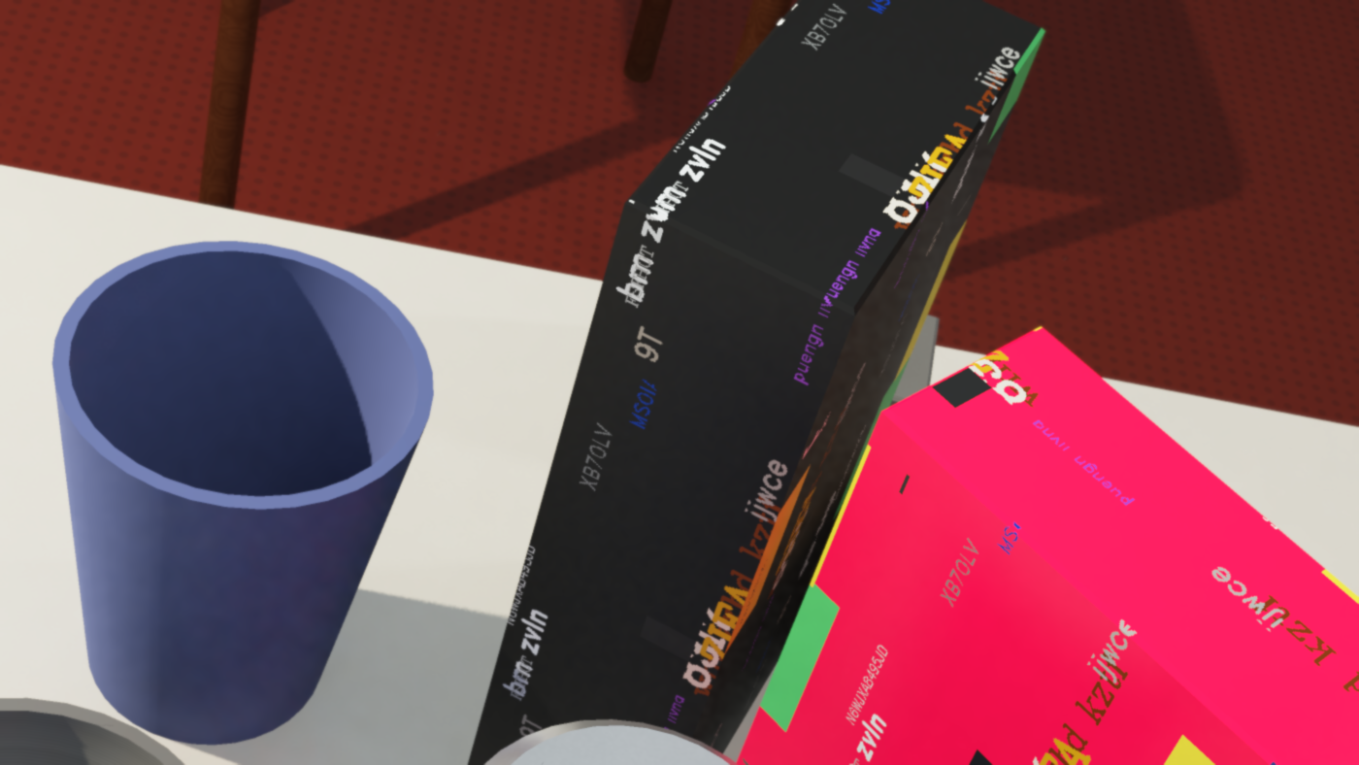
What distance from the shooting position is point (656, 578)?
402mm

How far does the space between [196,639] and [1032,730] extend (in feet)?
0.591

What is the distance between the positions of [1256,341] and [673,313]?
186.2cm

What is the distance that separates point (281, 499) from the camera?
0.415 m

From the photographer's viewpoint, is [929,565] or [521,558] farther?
[521,558]

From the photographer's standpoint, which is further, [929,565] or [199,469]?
[199,469]

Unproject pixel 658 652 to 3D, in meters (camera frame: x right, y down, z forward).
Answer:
(-0.004, 0.048, 0.413)

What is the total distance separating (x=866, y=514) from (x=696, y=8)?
2.013m

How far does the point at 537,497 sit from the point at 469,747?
0.247 ft

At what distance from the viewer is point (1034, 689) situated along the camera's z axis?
1.094 ft

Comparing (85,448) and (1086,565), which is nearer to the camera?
(1086,565)

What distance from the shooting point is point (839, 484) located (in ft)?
1.510

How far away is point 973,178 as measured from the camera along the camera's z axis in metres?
0.421

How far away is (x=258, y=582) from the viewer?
0.432m

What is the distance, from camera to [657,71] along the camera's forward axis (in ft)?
7.321

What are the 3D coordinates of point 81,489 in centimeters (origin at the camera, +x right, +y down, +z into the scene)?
(-11.1, 2.0, 43.0)

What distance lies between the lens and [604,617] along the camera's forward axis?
1.357 ft
